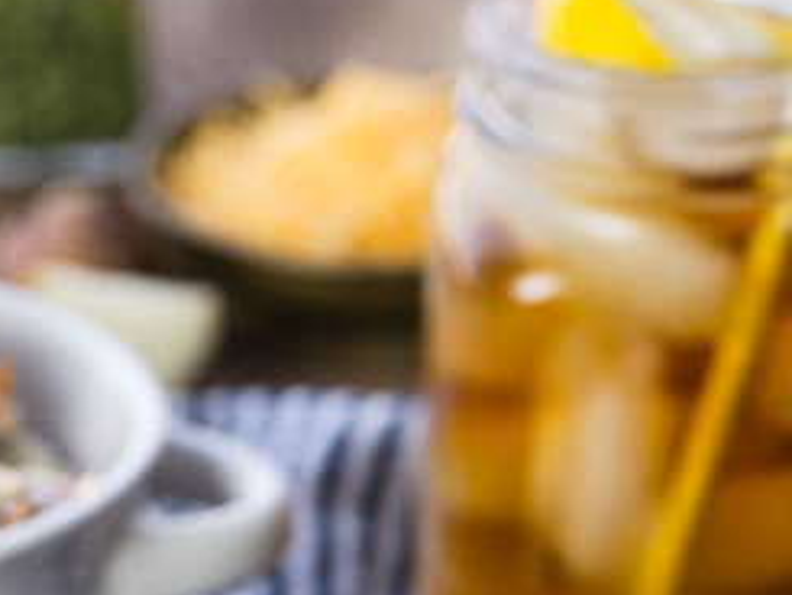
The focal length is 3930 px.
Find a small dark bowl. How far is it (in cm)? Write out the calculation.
Pixel: (247, 260)
Endpoints: (130, 169), (412, 318)
Size in pixels = √((412 - 130)² + (318 - 169)²) = 319 px
True size ≈ 7.4 cm
Depth = focal length · true size / size in pixels = 3930 · 7.4 / 319 = 91.2 cm
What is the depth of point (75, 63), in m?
1.011
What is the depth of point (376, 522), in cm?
85.4
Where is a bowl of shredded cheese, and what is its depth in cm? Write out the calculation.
Pixel: (305, 185)
Endpoints: (130, 202), (434, 173)
Size in pixels = √((434 - 130)² + (202 - 173)²) = 305 px
True size ≈ 7.2 cm
Depth = focal length · true size / size in pixels = 3930 · 7.2 / 305 = 92.8 cm
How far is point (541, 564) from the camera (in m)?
0.760
